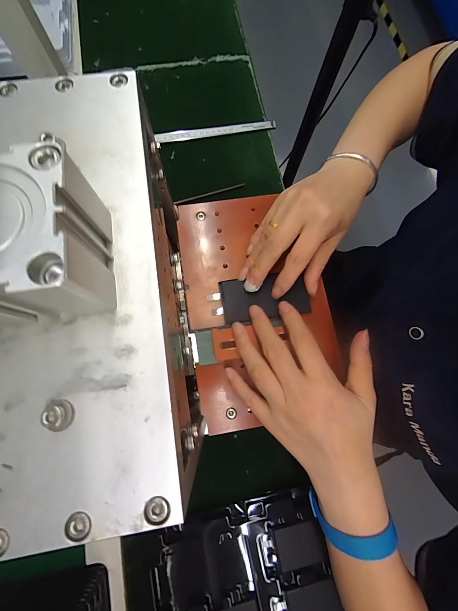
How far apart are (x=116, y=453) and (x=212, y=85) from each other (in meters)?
0.597

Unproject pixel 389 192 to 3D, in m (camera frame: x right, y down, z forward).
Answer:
(0.264, -0.185, 0.431)

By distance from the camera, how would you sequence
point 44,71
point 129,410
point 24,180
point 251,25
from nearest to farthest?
point 24,180
point 129,410
point 44,71
point 251,25

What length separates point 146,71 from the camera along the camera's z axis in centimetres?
45.9

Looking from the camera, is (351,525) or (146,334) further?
(351,525)

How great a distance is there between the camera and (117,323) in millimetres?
118

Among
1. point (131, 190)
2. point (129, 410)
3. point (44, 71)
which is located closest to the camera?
point (129, 410)

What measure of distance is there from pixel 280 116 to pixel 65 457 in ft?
3.011

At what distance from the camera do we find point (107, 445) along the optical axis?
0.107m

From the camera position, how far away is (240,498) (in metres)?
0.314

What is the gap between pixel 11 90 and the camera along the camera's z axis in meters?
0.146

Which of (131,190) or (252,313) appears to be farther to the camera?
(252,313)

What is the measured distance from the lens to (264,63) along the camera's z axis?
2.090 feet

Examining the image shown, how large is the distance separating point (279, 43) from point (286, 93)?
112mm

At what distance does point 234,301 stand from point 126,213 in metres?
0.145

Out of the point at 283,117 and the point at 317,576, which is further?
the point at 283,117

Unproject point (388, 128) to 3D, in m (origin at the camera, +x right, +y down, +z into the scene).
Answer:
(0.167, -0.185, 0.274)

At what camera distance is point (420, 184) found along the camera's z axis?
41.1 cm

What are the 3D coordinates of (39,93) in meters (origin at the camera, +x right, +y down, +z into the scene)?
(-0.104, -0.116, 0.144)

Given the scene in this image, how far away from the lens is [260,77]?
66.7cm

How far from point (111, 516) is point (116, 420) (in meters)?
0.034

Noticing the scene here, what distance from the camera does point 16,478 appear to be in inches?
4.03

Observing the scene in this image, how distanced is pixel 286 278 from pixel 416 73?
272mm
